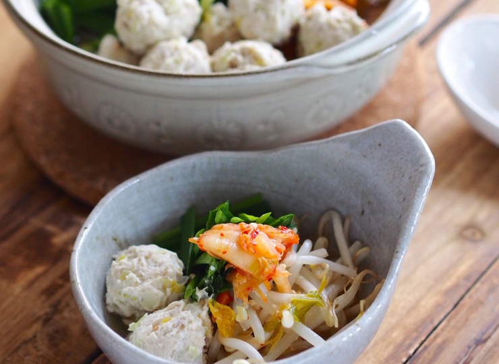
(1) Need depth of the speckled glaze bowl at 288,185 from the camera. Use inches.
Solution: 17.8 inches
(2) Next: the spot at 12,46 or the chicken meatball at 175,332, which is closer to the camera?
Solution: The chicken meatball at 175,332
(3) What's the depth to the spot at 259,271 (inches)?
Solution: 15.2 inches
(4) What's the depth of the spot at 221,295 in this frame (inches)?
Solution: 15.9 inches
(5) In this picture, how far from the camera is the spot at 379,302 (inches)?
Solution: 14.7 inches
